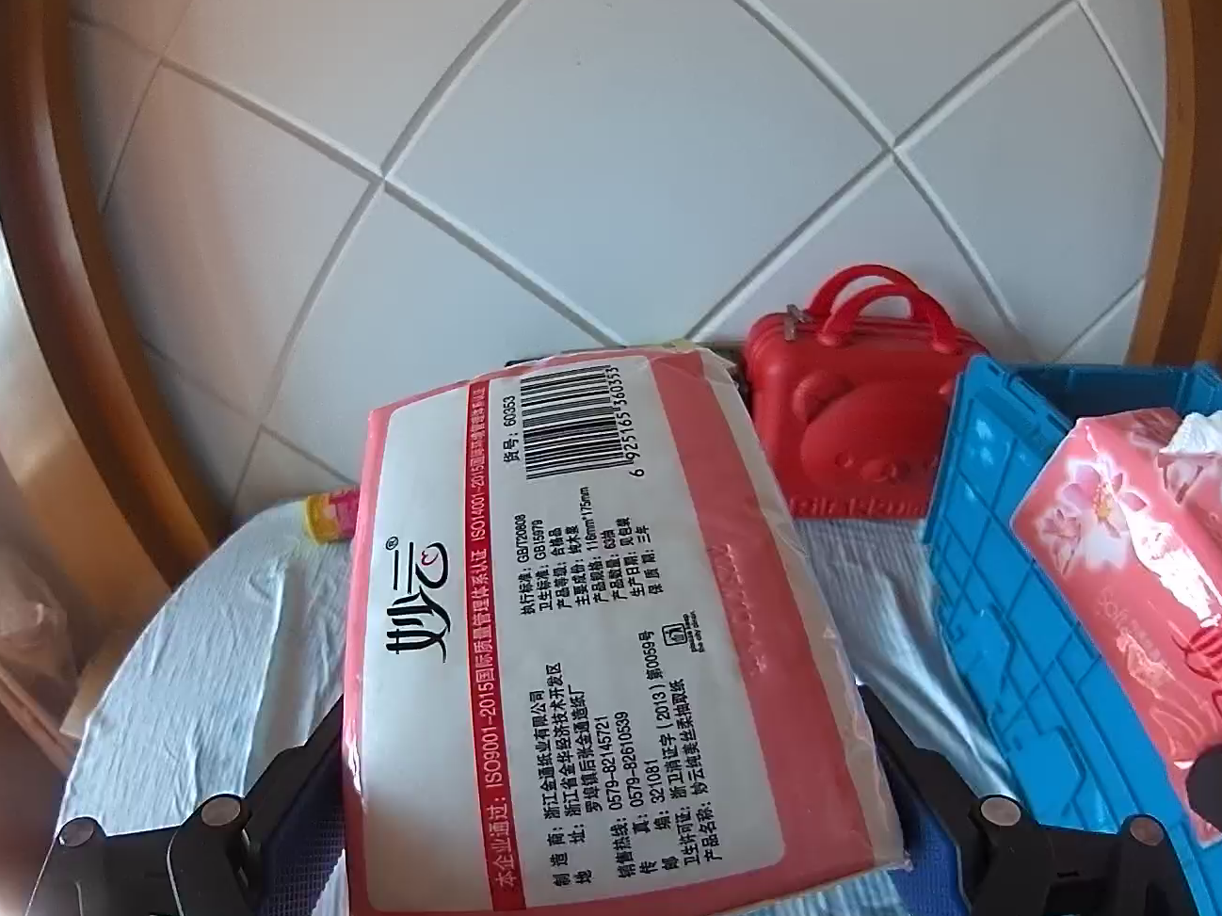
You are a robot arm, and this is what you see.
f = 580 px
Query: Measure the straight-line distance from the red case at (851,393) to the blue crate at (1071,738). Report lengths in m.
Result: 0.394
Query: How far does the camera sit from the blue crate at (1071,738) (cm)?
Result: 27.8
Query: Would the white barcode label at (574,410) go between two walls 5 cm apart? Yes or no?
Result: Yes
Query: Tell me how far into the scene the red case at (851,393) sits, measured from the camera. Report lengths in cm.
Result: 55.2
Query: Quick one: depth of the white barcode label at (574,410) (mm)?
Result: 114
